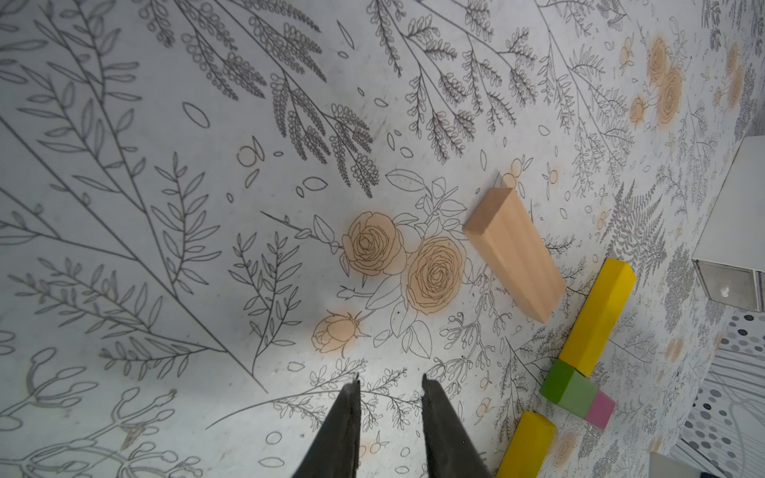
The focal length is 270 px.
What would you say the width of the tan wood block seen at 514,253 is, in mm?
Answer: 34
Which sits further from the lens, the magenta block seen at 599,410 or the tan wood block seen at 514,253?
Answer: magenta block
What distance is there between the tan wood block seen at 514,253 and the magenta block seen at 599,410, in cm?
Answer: 22.3
